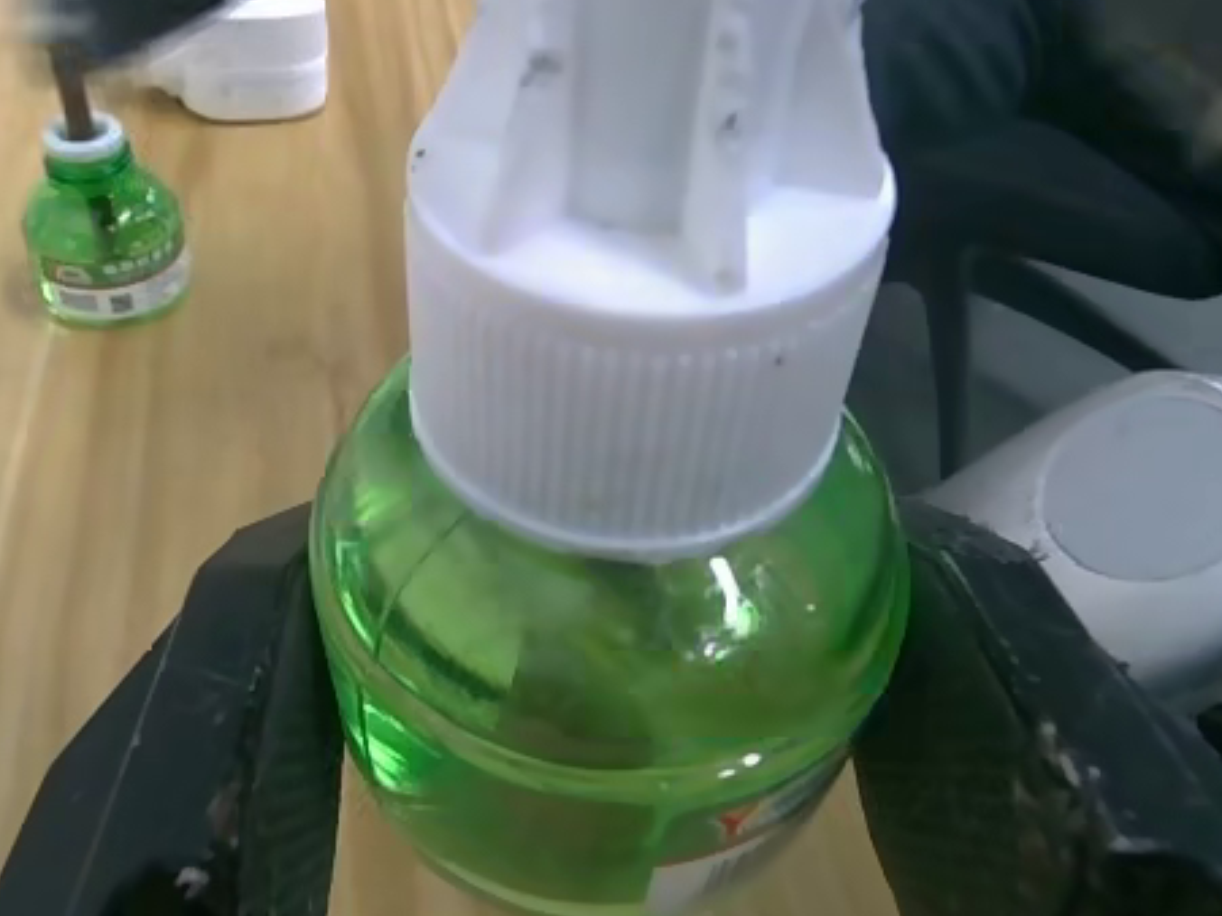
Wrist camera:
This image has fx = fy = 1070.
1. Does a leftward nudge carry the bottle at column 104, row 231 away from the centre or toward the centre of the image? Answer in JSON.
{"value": "away from the centre"}
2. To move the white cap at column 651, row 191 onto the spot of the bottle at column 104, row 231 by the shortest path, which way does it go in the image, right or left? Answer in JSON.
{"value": "left"}
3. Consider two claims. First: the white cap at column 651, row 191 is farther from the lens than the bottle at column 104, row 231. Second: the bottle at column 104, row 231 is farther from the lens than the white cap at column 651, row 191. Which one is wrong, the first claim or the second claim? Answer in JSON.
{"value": "the first claim"}
